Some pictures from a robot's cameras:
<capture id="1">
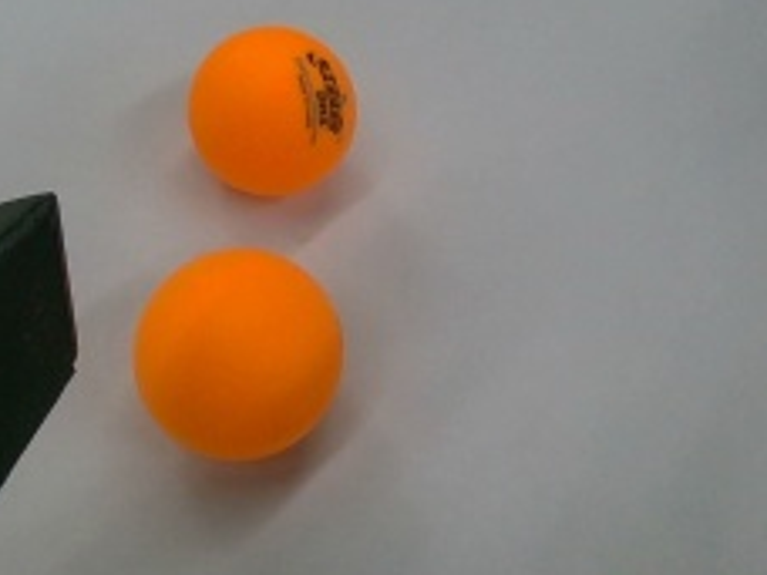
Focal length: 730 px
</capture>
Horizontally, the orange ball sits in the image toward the left.
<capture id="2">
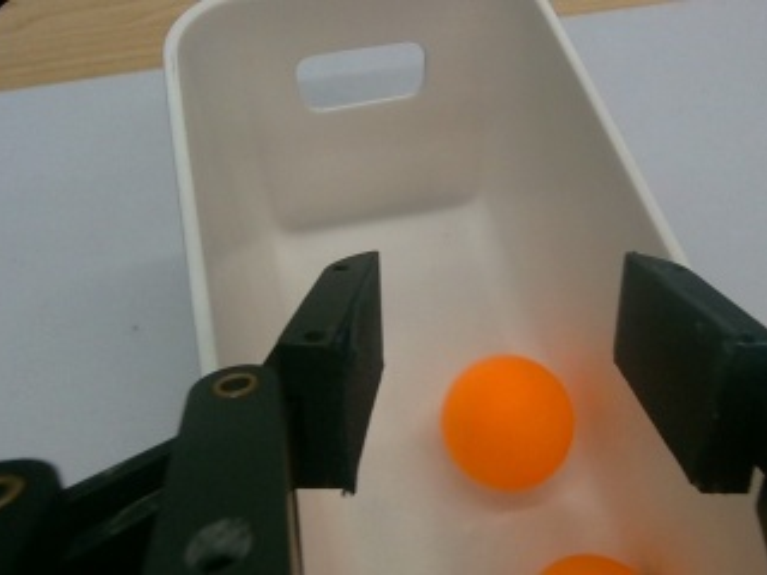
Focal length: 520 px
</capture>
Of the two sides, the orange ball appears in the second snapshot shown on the right.
